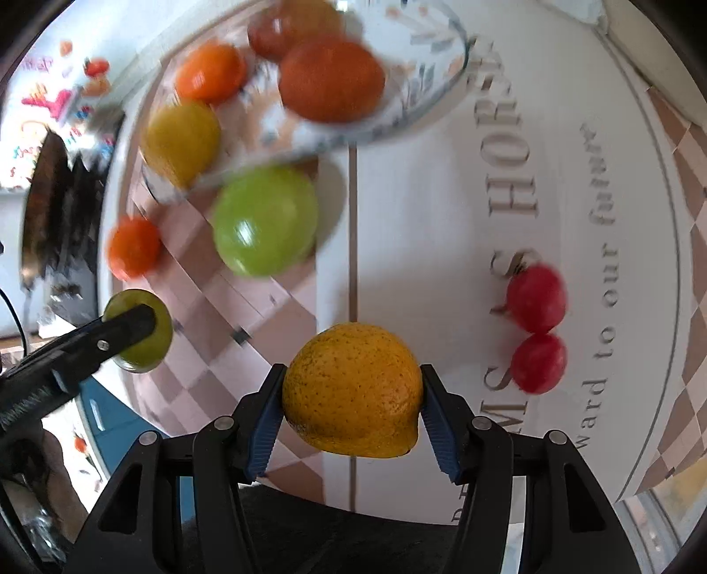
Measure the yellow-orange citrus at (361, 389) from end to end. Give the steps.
Real size ≈ 5.3 cm
Edge pixels: (283, 381), (422, 397)
Apparent size = √((422 - 283)² + (397 - 381)²) = 140 px
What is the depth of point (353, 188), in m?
0.146
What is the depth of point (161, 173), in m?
0.143
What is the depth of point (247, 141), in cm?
16.0
